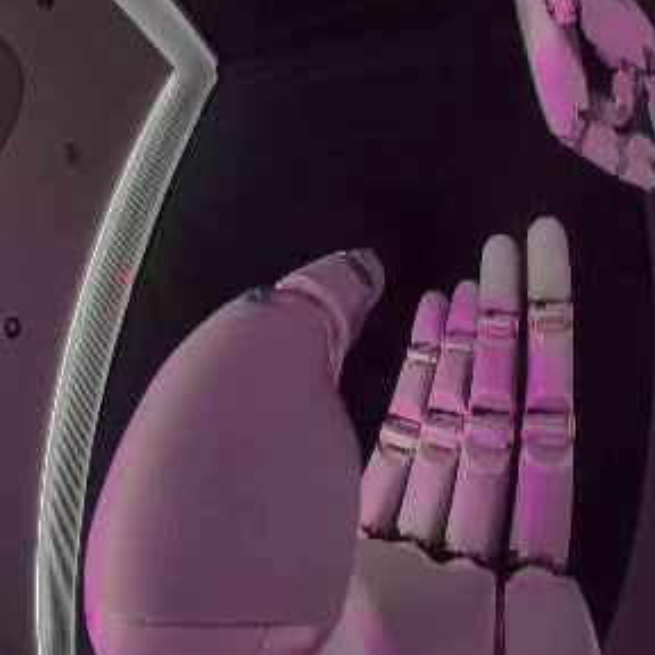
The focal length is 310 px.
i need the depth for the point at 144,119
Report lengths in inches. 47.9 in
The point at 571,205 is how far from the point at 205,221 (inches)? 43.7 in
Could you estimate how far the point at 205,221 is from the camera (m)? 1.067 m
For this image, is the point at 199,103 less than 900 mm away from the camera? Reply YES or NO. NO
